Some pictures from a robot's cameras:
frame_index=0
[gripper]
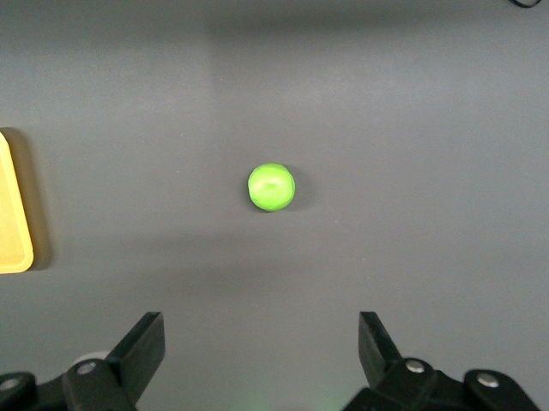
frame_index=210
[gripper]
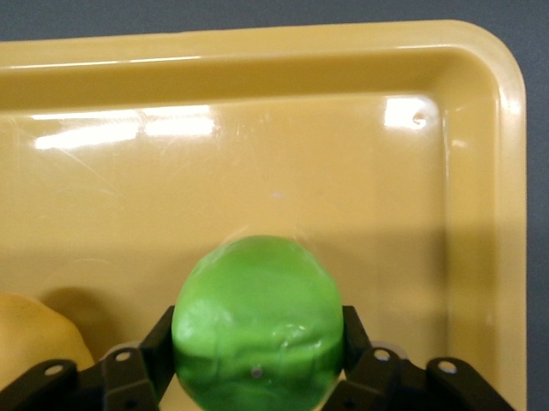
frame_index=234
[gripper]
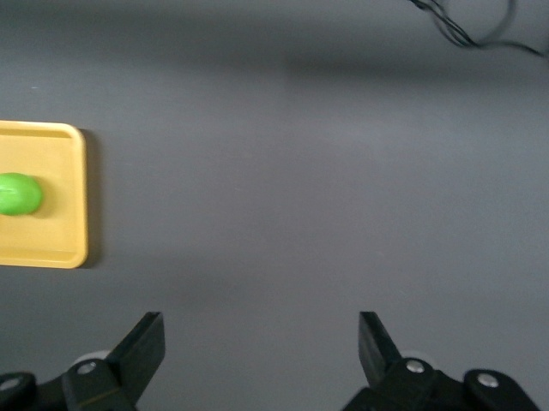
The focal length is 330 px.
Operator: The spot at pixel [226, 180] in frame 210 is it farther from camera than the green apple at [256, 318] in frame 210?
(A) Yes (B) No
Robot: A
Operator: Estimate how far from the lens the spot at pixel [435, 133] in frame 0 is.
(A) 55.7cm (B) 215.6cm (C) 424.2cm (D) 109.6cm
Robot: A
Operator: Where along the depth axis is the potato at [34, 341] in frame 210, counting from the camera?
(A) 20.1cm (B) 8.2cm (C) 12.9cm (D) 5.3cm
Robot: C
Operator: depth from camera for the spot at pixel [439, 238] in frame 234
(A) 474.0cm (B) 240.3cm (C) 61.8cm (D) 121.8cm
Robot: C
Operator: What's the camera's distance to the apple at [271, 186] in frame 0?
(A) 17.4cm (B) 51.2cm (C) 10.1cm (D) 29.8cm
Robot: B
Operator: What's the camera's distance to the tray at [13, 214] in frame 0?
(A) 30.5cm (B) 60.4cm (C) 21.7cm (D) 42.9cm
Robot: B
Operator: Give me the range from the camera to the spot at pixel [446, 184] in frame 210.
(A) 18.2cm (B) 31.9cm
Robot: A
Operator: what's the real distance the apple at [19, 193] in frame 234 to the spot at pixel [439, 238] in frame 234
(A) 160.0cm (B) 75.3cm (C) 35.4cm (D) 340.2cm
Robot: B
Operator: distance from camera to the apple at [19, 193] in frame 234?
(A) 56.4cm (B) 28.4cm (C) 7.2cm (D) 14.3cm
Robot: A
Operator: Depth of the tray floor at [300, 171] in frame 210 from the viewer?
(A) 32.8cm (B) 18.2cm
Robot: B
